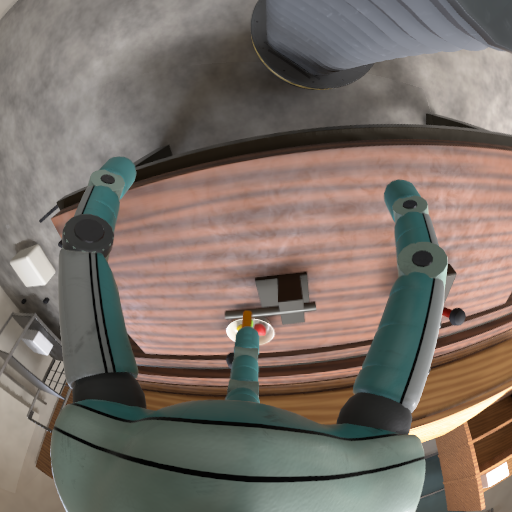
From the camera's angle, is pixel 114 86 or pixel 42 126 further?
pixel 42 126

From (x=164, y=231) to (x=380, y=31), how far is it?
0.607 metres

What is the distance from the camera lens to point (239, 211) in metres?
0.547

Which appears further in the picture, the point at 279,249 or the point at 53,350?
the point at 53,350

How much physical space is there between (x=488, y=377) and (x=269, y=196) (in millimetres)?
1671

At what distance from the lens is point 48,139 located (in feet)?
3.760

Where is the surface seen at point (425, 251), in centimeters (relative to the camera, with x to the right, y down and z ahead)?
(5.5, -0.1, 6.7)

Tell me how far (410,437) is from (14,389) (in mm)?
4524

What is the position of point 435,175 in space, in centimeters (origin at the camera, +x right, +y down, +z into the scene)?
(42.3, -19.0, 45.5)

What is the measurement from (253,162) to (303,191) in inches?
4.85

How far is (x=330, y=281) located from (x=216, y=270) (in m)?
0.314

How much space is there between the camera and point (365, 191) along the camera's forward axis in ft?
1.639

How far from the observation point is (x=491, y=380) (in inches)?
34.12

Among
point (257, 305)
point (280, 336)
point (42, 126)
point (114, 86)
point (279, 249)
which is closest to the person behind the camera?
point (279, 249)

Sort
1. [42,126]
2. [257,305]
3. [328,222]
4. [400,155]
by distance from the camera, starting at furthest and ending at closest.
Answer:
1. [42,126]
2. [257,305]
3. [328,222]
4. [400,155]

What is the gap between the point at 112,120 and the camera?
3.687 ft

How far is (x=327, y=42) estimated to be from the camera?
14.66 inches

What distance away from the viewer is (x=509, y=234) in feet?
1.702

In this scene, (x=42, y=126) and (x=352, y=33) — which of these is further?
(x=42, y=126)

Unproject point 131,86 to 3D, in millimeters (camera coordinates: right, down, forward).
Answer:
(-682, -929, 1012)

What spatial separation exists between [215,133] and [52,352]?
11.501ft

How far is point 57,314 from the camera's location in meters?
2.362

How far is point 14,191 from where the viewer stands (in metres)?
1.365
